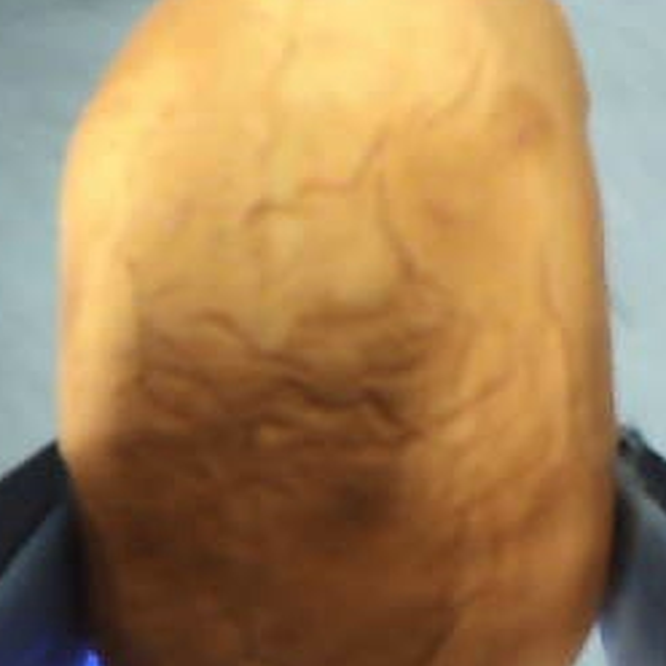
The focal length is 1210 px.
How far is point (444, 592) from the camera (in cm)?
9.6
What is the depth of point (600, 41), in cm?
31.1
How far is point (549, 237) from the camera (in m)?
0.10
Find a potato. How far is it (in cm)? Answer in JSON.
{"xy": [334, 358], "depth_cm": 9.3}
